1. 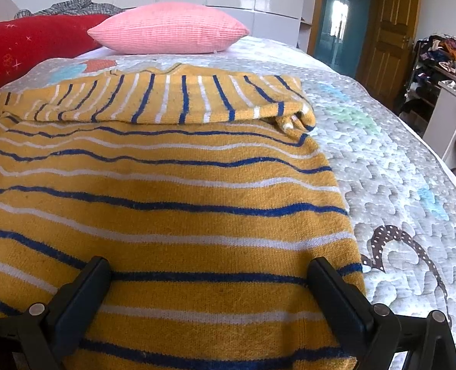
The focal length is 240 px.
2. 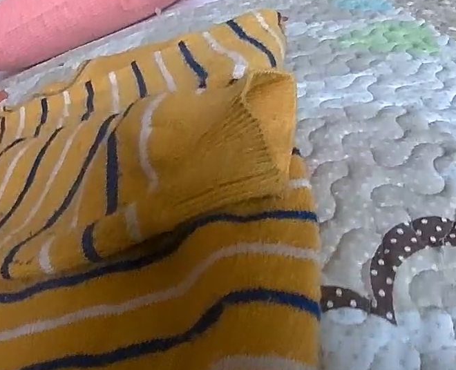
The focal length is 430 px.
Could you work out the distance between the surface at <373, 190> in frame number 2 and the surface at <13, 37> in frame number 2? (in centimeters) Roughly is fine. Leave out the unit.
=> 61
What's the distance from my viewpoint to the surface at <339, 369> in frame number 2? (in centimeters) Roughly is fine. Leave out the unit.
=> 11
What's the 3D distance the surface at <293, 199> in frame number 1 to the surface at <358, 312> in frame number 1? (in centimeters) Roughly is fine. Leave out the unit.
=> 8
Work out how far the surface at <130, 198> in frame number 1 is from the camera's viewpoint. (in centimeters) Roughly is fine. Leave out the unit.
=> 12
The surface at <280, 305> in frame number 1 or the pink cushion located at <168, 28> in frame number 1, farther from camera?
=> pink cushion located at <168, 28> in frame number 1
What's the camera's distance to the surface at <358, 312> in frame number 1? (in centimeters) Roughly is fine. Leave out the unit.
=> 6
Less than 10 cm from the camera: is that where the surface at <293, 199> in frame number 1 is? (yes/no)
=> No.
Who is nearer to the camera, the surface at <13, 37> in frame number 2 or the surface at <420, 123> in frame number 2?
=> surface at <420, 123> in frame number 2
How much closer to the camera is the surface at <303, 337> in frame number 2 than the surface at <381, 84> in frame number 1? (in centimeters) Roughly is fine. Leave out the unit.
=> 197
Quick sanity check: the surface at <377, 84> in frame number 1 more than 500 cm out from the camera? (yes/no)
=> No.
